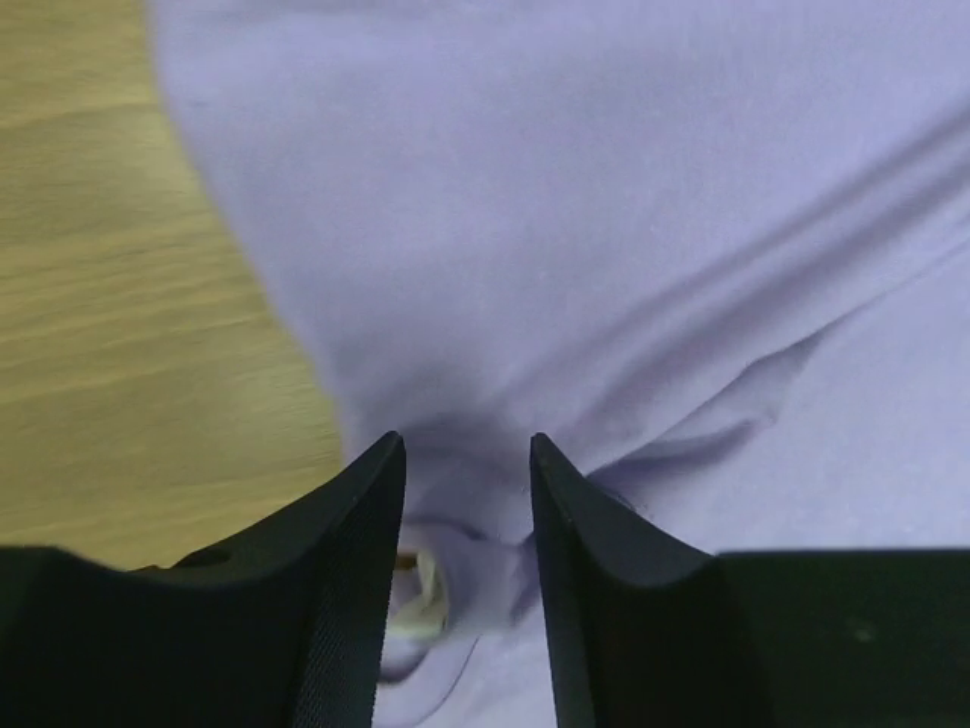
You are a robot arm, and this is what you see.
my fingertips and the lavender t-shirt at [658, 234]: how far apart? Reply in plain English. 7 cm away.
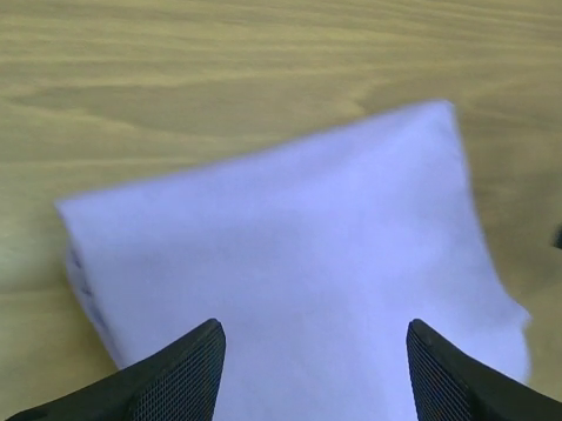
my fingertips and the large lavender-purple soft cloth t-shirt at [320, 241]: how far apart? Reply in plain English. 13 cm away.
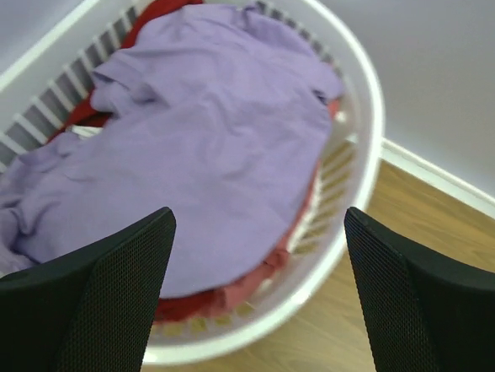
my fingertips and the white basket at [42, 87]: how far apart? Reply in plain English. 28 cm away.
